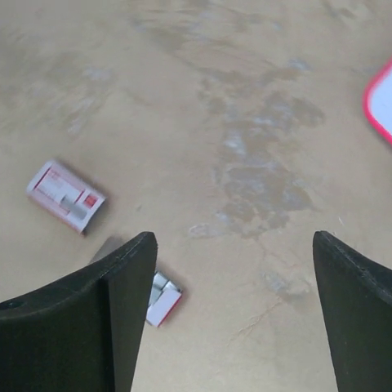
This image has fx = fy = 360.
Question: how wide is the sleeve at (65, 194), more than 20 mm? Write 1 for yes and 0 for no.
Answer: 1

